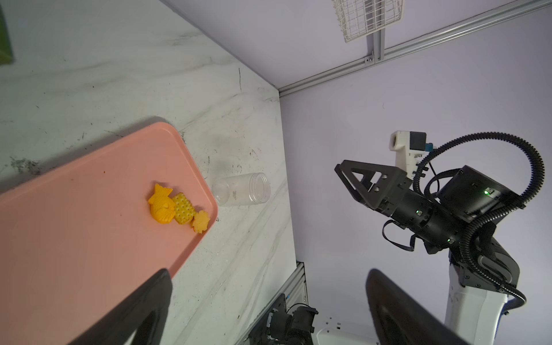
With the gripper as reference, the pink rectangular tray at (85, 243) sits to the left.
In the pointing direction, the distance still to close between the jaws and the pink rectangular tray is 118 mm.
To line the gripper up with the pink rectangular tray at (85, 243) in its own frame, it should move 238 mm to the left and 102 mm down.
